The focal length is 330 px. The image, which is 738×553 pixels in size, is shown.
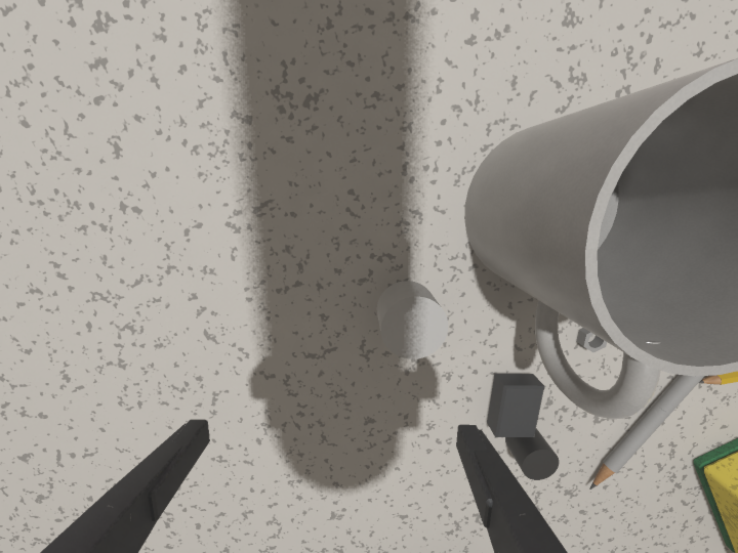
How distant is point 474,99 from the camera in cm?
15.6

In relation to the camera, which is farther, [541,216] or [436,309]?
[436,309]

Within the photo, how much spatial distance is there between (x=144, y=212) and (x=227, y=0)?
101 mm

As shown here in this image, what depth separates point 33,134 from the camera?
0.152 m

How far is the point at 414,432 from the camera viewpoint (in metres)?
0.203

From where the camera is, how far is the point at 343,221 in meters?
0.168

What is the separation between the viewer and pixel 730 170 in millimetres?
115

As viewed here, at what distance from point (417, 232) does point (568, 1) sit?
0.120 meters

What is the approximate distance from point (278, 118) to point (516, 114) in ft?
0.367

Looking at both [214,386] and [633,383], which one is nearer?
[633,383]

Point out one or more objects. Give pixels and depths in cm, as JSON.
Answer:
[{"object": "block", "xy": [515, 405], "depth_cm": 18.4}, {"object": "nut", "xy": [591, 344], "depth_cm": 19.0}, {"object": "mug", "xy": [643, 232], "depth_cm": 15.3}, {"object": "cylinder", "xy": [411, 321], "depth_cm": 15.6}, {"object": "pen", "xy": [646, 426], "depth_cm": 20.2}, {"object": "cap", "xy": [533, 456], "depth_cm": 18.5}]

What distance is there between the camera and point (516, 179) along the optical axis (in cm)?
12.1

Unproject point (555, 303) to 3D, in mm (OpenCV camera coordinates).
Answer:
(62, 9, 112)

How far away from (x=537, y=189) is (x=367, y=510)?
0.219 metres

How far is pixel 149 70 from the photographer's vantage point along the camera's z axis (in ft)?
0.483

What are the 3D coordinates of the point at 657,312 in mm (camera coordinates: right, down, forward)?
(106, 13, 123)

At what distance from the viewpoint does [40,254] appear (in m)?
0.166

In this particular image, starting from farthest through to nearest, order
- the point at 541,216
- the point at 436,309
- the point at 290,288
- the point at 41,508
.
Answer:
the point at 41,508 > the point at 290,288 > the point at 436,309 > the point at 541,216
